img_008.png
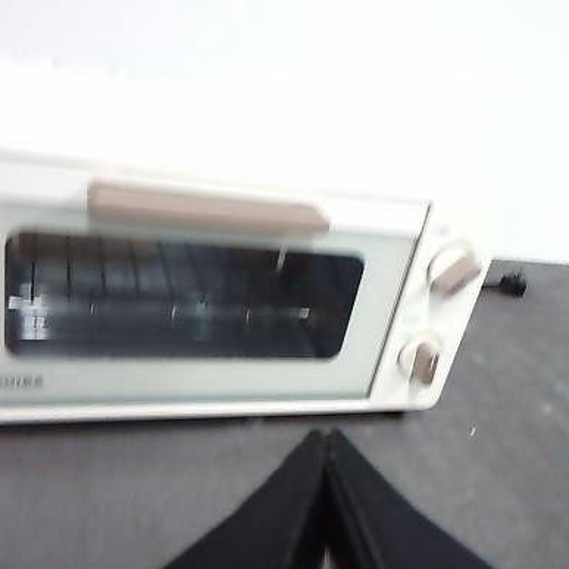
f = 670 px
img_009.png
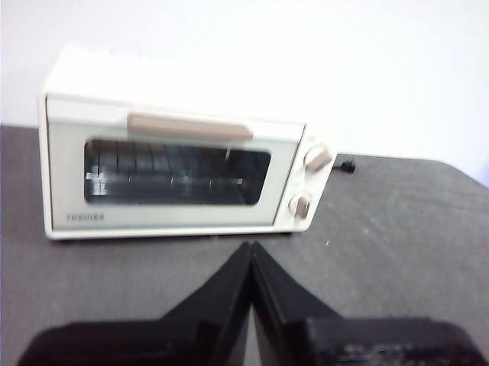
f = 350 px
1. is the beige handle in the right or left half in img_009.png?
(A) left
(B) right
A
